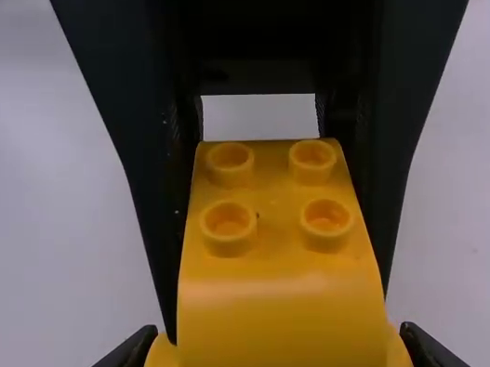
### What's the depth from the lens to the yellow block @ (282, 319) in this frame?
Its depth is about 0.06 m.

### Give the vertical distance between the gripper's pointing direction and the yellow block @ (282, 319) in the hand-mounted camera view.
Shift 0.03 m up to line up.

